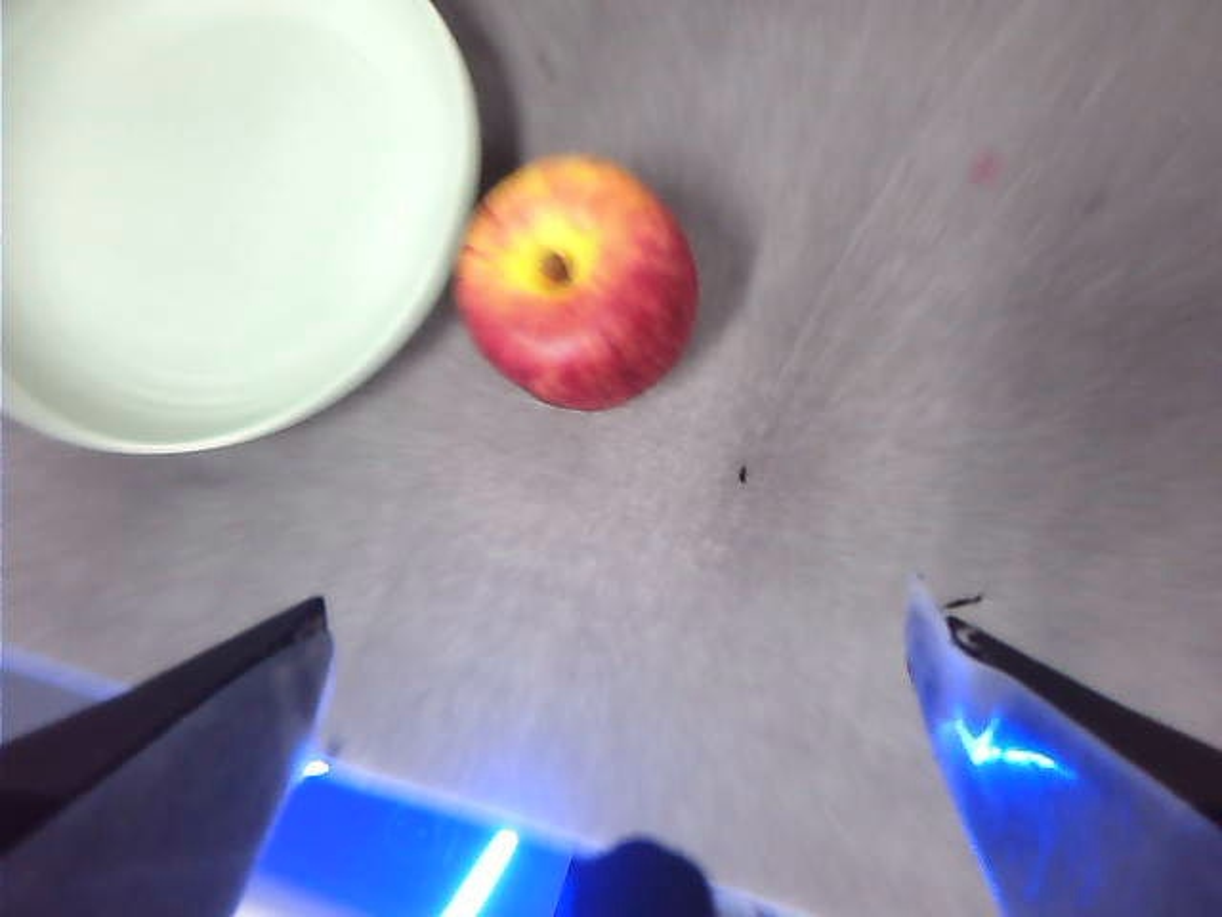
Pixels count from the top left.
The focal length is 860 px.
<question>The apple width? Use a full sentence.</question>
<answer>A gripper closing on the apple needs an opening of about 0.072 m.</answer>
<question>Judging from the image, how far is the apple at (577, 281) from the plate at (212, 213)? Use a full sentence.</question>
<answer>In the real scene, the apple and the plate are separated by 0.160 m, point to point.</answer>
<question>Is the plate farther from the camera than the apple, or is it the other way around? Use a full sentence.</question>
<answer>Between the apple and the plate, the one that lies farther from the camera is the plate.</answer>
<question>Say the depth of the table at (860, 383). Use a full sentence.</question>
<answer>Along the camera's viewing axis, the table is 0.287 m out.</answer>
